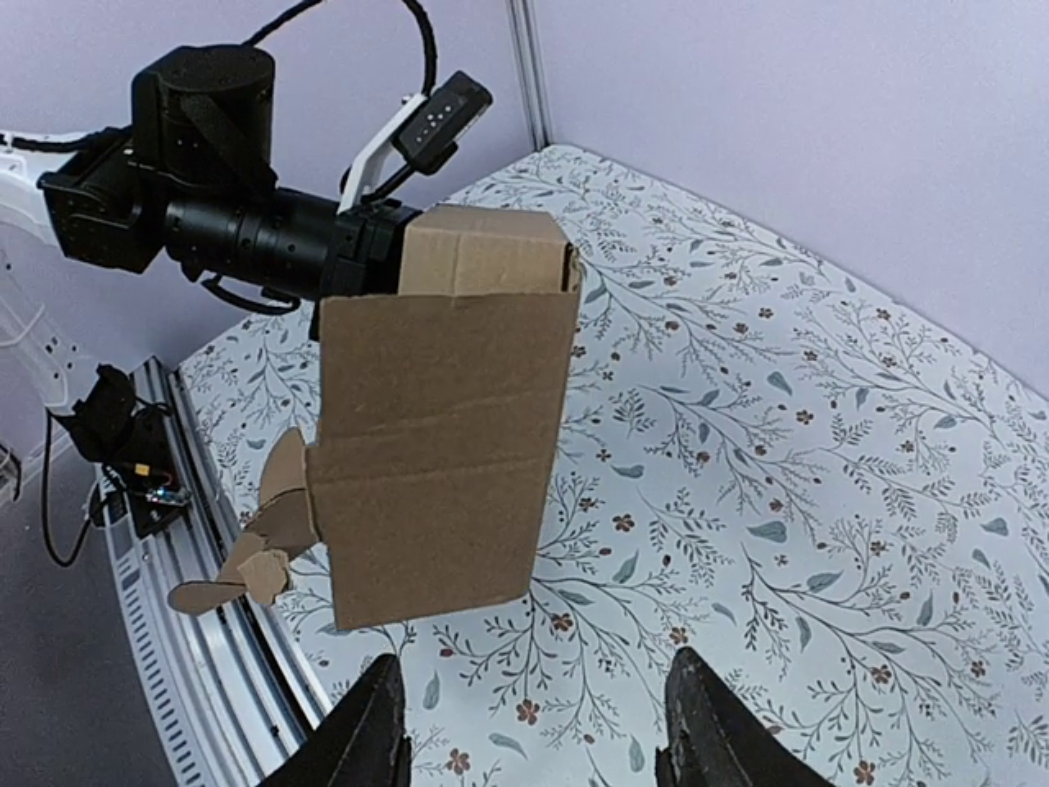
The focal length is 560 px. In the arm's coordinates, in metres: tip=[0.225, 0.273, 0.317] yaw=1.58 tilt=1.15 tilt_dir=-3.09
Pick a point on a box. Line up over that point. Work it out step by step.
Box: at (420, 482)
Spot straight below the gripper: (580, 761)
Offset right in the picture ≈ -0.026 m
Offset up in the picture ≈ 0.046 m
Picture right, in the arm's axes = (cos(yaw), sin(yaw)) = (cos(1.58), sin(1.58)) = (-0.009, 1.000)
Picture up, in the arm's axes = (-sin(yaw), cos(yaw)) = (-1.000, -0.009)
Move = offset right · picture right + offset up · picture up = -0.026 · (-0.009, 1.000) + 0.046 · (-1.000, -0.009) = (-0.046, -0.026) m
Goal = tip + move = (0.225, 0.273) + (-0.046, -0.026) = (0.179, 0.247) m
Distance to move = √((-0.046)² + (-0.026)²) = 0.053 m
Already lined up (within 0.02 m)? 0.053 ≥ 0.02, so no
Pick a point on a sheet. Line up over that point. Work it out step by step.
Sheet: at (799, 495)
Spot straight below the gripper: (580, 761)
Offset right in the picture ≈ 0.199 m
Offset up in the picture ≈ 0.190 m
Picture right, in the arm's axes = (cos(yaw), sin(yaw)) = (cos(1.58), sin(1.58)) = (-0.009, 1.000)
Picture up, in the arm's axes = (-sin(yaw), cos(yaw)) = (-1.000, -0.009)
Move = offset right · picture right + offset up · picture up = 0.199 · (-0.009, 1.000) + 0.190 · (-1.000, -0.009) = (-0.192, 0.197) m
Goal = tip + move = (0.225, 0.273) + (-0.192, 0.197) = (0.033, 0.470) m
Distance to move = √((-0.192)² + 0.197²) = 0.275 m
Already lined up (within 0.02 m)? 0.275 ≥ 0.02, so no
